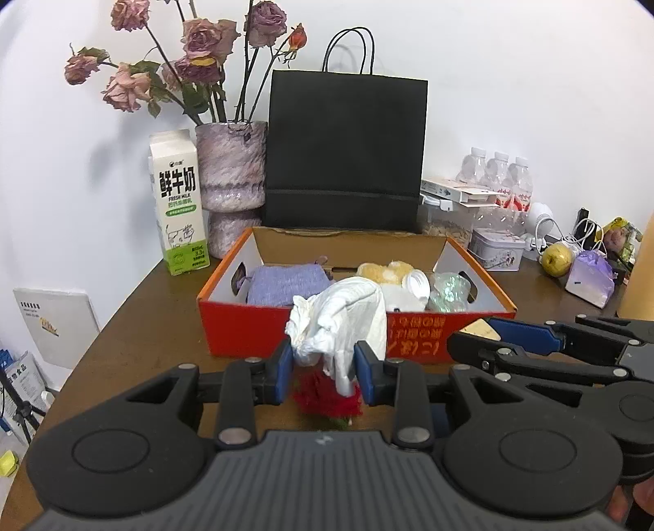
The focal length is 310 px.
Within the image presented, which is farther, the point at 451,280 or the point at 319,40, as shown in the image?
the point at 319,40

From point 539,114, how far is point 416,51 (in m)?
0.327

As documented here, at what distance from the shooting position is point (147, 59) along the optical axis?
1.402 ft

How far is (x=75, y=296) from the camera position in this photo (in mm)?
644

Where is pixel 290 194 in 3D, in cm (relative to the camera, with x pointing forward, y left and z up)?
(47.0, 5.4, 12.3)

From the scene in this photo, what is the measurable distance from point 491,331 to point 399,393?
0.128 metres

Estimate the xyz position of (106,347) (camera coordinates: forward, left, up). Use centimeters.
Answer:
(28.9, 26.3, -9.1)

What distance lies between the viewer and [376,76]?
1.299ft

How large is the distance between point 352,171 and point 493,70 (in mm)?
410

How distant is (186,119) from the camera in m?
0.500

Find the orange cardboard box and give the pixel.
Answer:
[245, 323]

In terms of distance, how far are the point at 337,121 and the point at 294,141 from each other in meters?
0.074

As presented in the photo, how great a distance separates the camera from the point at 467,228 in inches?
20.13

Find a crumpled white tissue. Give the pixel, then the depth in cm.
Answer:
(343,323), 13.6 cm

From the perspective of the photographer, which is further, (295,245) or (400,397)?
(295,245)

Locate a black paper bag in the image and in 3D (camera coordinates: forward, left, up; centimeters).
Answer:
(346, 155), at (45.1, -3.3, 18.1)

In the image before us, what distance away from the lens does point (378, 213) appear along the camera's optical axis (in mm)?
488

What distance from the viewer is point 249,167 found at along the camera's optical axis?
444mm

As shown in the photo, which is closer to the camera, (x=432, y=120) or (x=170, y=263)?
(x=170, y=263)

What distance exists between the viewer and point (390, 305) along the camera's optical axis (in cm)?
32.1

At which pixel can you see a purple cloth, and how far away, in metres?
[286, 282], 0.356 metres
